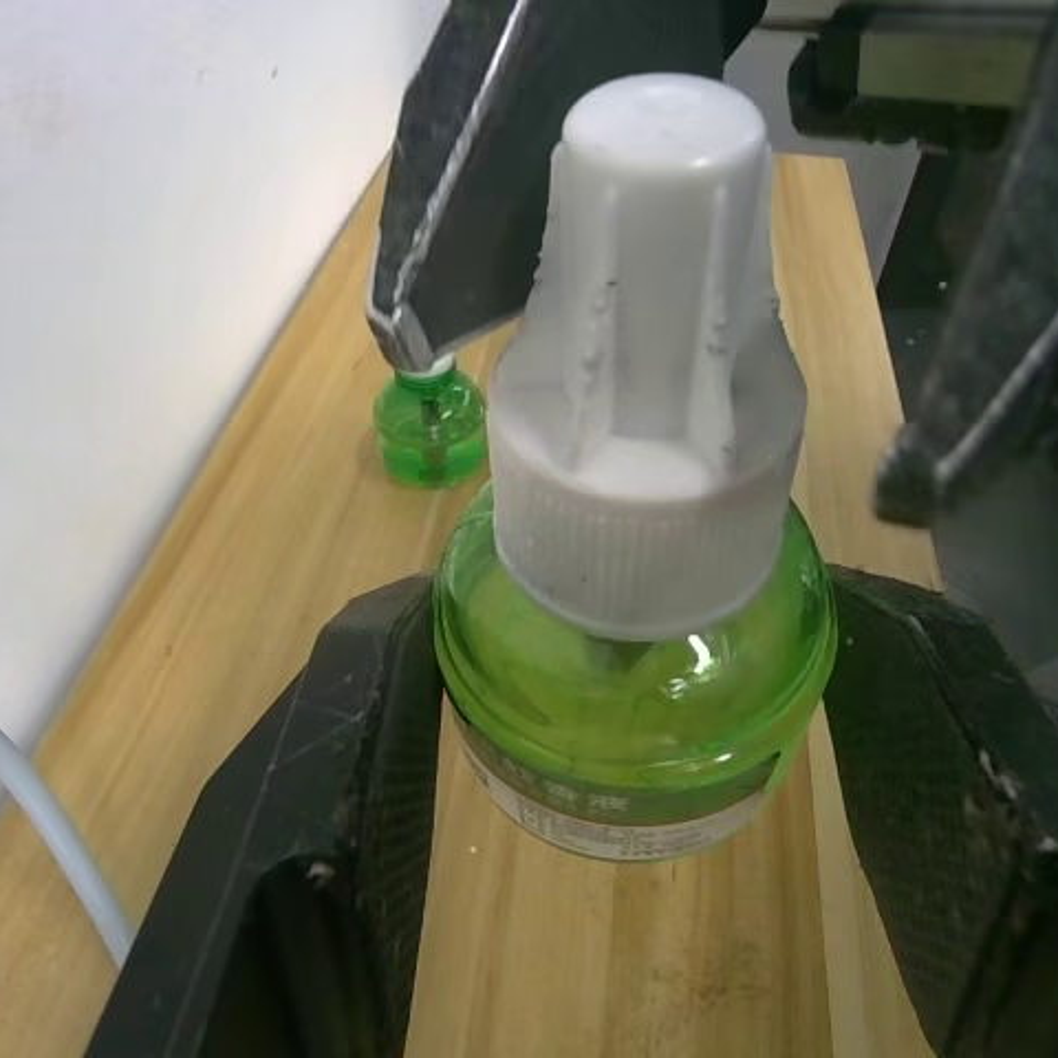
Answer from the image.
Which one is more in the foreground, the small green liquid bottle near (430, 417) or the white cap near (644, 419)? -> white cap
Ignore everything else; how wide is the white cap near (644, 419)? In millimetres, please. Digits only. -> 21
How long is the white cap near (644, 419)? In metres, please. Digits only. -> 0.041
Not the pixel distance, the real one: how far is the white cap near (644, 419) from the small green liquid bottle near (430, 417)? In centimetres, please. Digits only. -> 26.9
